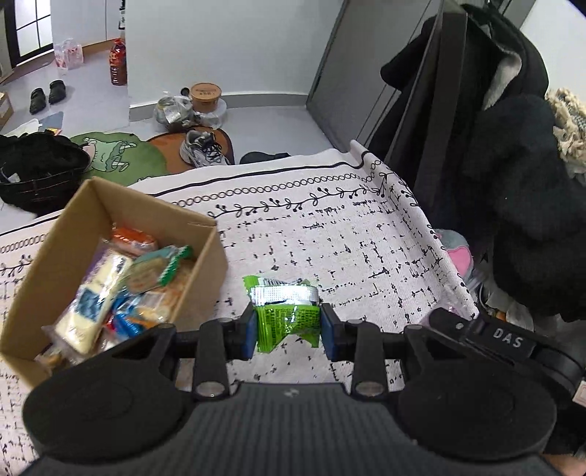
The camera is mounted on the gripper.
The spot at (419, 81) and the spot at (325, 180): distance? In inches, please. A rough figure will do.

9 inches

Between the spot at (427, 345) and the open cardboard box @ (205, 270), which is nearer the lens?

the spot at (427, 345)

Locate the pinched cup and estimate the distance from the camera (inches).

not visible

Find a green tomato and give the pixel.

green tomato not found

